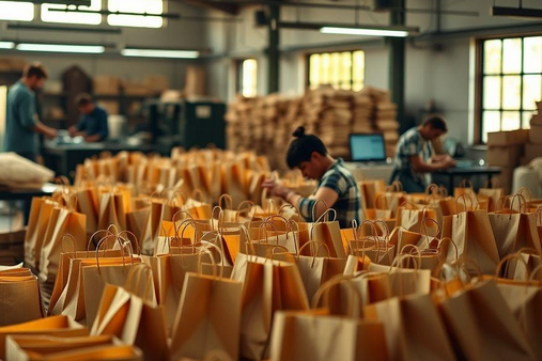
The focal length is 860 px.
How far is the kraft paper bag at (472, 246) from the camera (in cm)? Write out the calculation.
Opposite edges: (465, 211), (483, 274)
Physical size ≈ 29.5 cm
Size in the image = sqrt((483 - 465)^2 + (274 - 211)^2) = 66 px
Depth = focal length * physical size / size in the image = 860 * 29.5 / 66 = 384.4 cm
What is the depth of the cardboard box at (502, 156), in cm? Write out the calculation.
Opposite edges: (485, 157), (522, 155)
Physical size ≈ 34.5 cm
Size in the image = sqrt((522 - 485)^2 + (157 - 155)^2) = 37 px
Depth = focal length * physical size / size in the image = 860 * 34.5 / 37 = 801.9 cm
